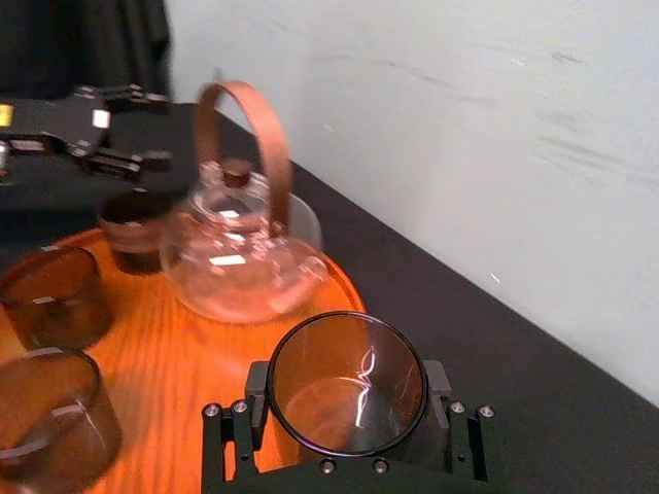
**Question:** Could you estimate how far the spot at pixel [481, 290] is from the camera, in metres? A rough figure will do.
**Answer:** 0.41 m.

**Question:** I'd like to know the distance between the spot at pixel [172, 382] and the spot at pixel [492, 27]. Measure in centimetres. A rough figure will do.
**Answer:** 38 cm.

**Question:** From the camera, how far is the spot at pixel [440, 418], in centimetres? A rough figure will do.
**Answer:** 15 cm.

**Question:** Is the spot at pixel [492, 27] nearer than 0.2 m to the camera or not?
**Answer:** Nope.

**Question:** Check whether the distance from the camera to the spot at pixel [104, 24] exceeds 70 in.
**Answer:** Nope.

